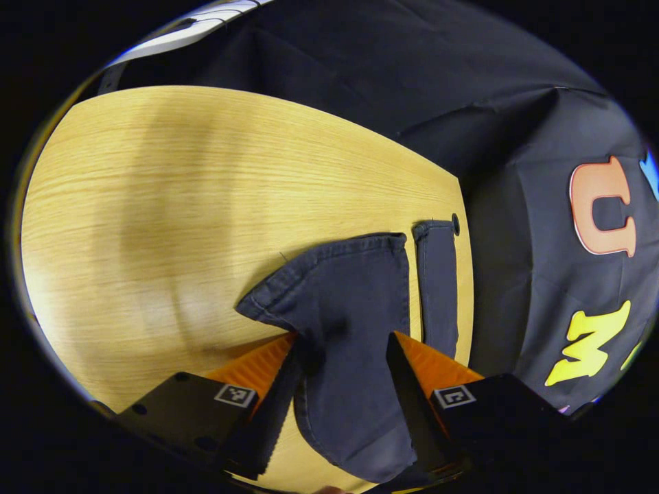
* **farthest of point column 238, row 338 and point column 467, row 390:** Point column 238, row 338
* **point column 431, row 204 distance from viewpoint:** 34.0 cm
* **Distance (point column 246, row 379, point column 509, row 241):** 62.2 cm
